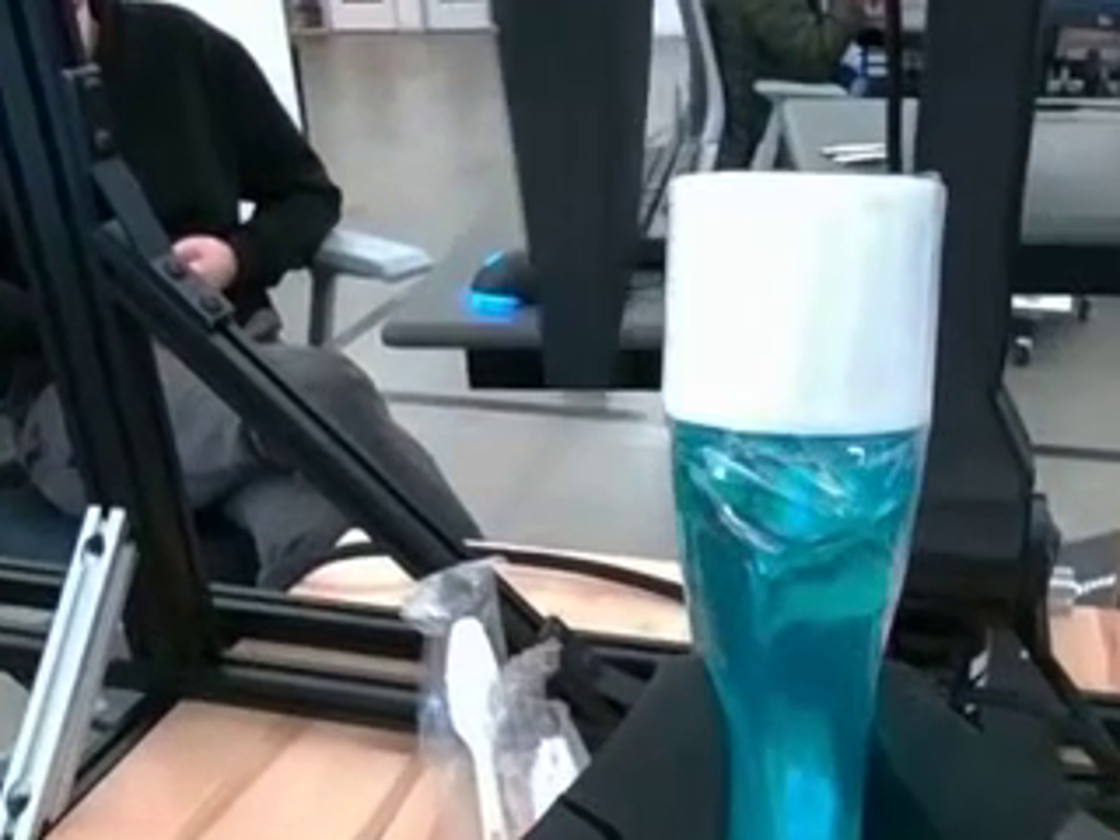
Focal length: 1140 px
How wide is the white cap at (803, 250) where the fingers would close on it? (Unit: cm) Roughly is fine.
To fit around the white cap at (803, 250), the fingers should spread 2 cm.

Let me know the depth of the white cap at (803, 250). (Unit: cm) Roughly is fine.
From the viewpoint of this photo, the white cap at (803, 250) is 8 cm away.

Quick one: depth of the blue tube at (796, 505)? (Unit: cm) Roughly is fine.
The picture puts the blue tube at (796, 505) at a depth of 9 cm.

